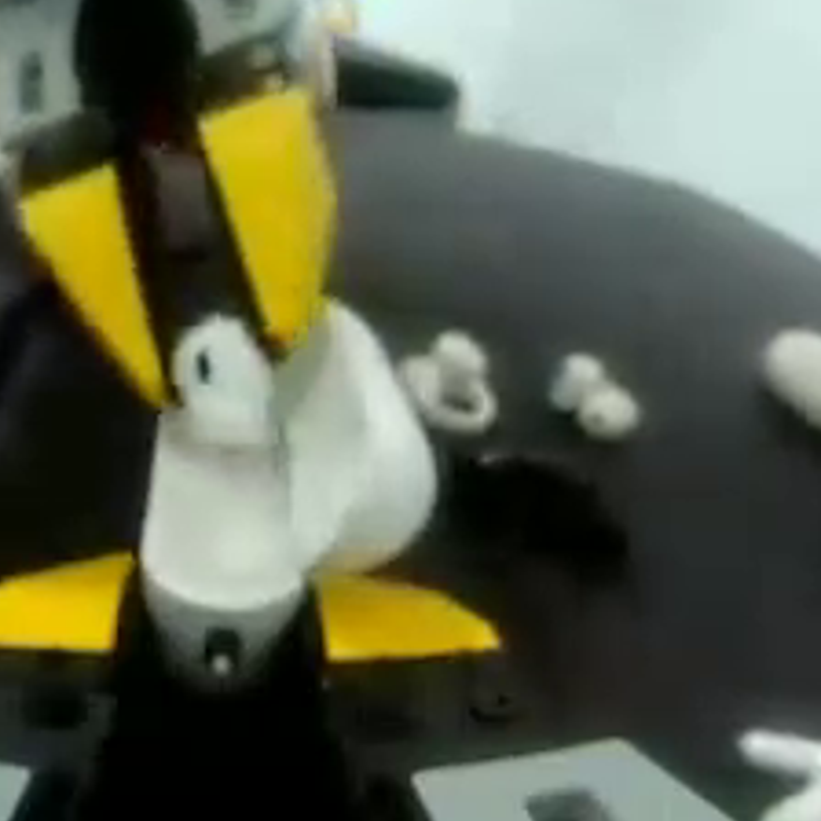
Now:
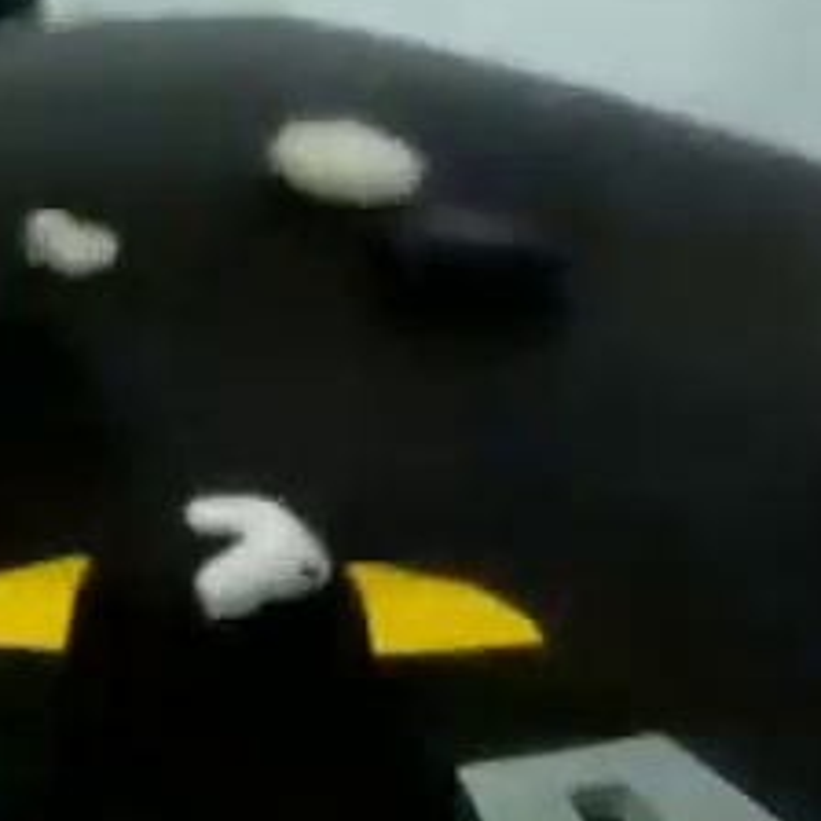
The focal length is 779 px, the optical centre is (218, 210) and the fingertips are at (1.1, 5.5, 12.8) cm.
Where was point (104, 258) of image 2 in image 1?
[628, 424]
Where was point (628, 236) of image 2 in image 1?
out of view
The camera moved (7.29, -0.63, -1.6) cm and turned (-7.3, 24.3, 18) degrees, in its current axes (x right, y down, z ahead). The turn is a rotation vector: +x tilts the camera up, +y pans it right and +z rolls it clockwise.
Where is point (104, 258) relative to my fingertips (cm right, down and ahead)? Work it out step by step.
In image 1: (628, 424)
Lens distortion: too large to triangulate
Estimated depth ≈ 25.2 cm
Right of the camera = (x - centre x) × depth / focal length = (104 - 218) × 25.2 / 779 = -3.7 cm
Down from the camera = (y - centre y) × depth / focal length = (258 - 210) × 25.2 / 779 = 1.6 cm
From the fingertips = (right, down, depth) - fingertips = (-3.7, 1.6, 25.2) - (1.1, 5.5, 12.8) = (-4.8, -3.9, 12.4) cm
Between the fingers? no
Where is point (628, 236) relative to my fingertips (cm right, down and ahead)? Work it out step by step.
In image 1: out of view, so can't triangulate
Estimated depth ≈ 28.3 cm
Right of the camera ≈ 16.5 cm
Down from the camera ≈ 1.0 cm
From the fingertips = (right, down, depth) - fingertips = (16.5, 1.0, 28.3) - (1.1, 5.5, 12.8) = (15.4, -4.5, 15.5) cm
Between the fingers? no
